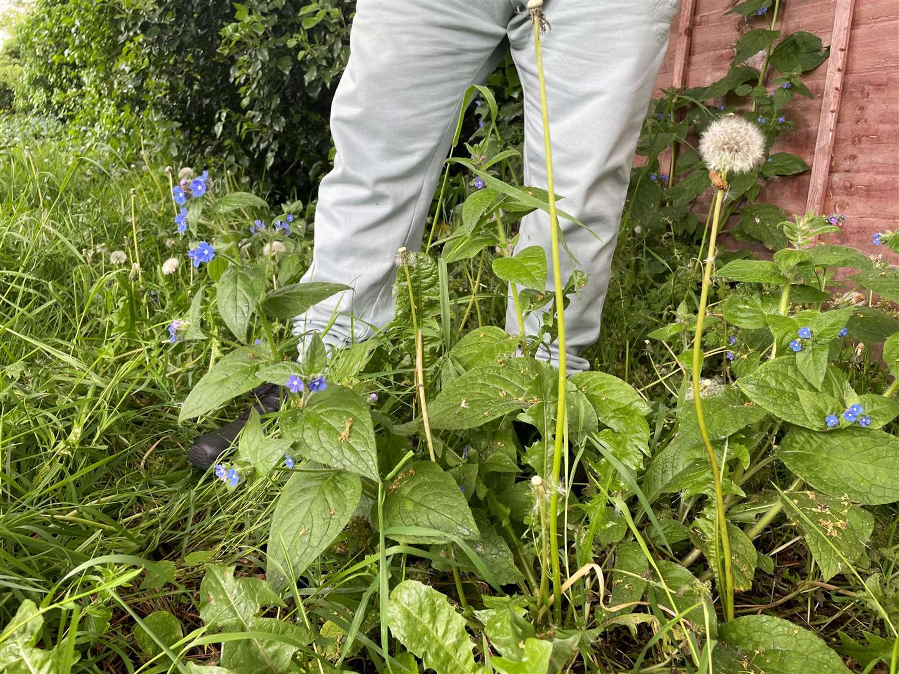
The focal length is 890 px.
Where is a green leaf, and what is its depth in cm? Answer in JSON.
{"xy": [308, 521], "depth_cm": 78.5}
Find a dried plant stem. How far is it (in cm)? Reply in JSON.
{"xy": [558, 316], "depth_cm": 72.2}
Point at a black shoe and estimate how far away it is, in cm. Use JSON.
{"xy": [231, 430], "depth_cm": 119.1}
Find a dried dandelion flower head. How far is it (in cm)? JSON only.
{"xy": [731, 145], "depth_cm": 73.7}
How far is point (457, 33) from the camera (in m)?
1.16
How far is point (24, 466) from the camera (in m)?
1.10
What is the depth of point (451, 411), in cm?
87.8
